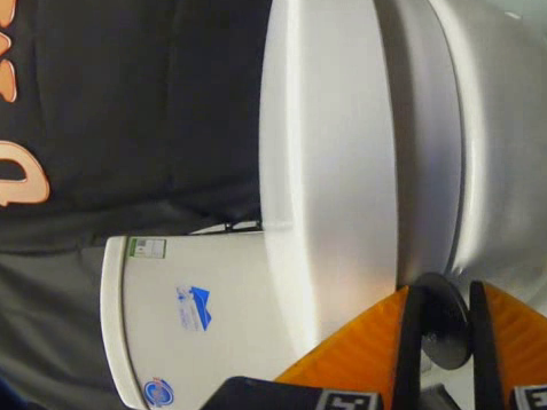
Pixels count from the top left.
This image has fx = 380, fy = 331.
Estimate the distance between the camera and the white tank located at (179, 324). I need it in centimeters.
54.7 centimetres
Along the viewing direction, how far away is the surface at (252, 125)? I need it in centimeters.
125.4 centimetres
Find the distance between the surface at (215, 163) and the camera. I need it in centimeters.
139.3 centimetres
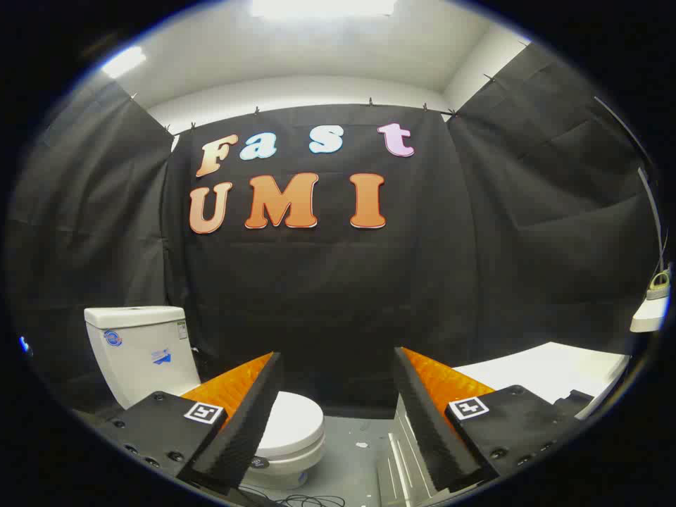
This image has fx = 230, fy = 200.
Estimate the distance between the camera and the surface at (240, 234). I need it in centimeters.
125.8 centimetres
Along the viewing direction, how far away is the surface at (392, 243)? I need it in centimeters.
114.0 centimetres
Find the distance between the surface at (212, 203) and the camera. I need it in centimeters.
133.3 centimetres
